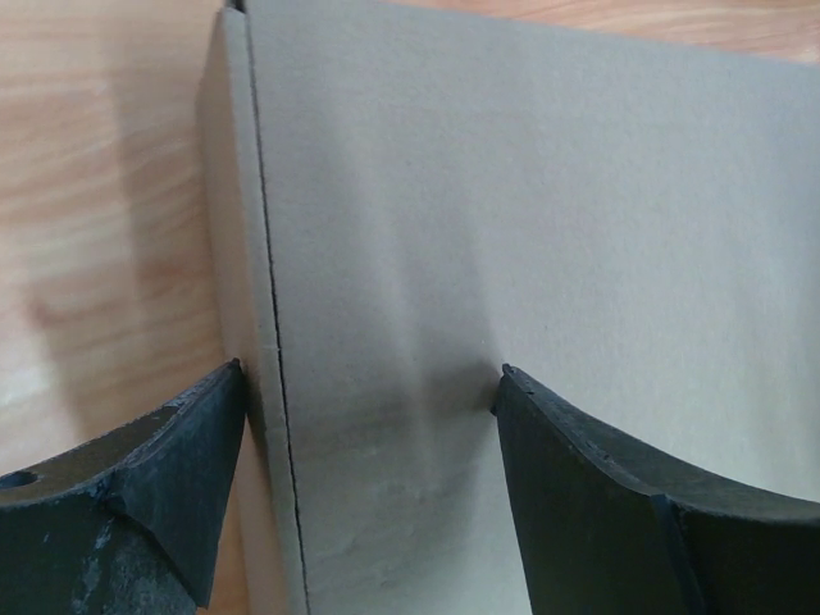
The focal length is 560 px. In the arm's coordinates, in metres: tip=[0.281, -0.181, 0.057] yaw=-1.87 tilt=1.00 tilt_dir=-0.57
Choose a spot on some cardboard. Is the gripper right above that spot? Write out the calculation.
Cardboard: at (561, 201)
Where the gripper would land: (372, 377)
Offset right in the picture ≈ 0.052 m
Offset up in the picture ≈ 0.051 m
Picture right, in the arm's axes = (cos(yaw), sin(yaw)) = (cos(-1.87), sin(-1.87)) = (-0.295, -0.956)
Picture up, in the arm's axes = (-sin(yaw), cos(yaw)) = (0.956, -0.295)
Move = offset right * picture right + offset up * picture up = 0.052 * (-0.295, -0.956) + 0.051 * (0.956, -0.295) = (0.033, -0.065) m
New position = tip + move = (0.281, -0.181) + (0.033, -0.065) = (0.314, -0.246) m
Distance to move = sqrt(0.033^2 + (-0.065)^2) = 0.073 m
Lined up (within 0.02 m)? 0.073 >= 0.02, so no
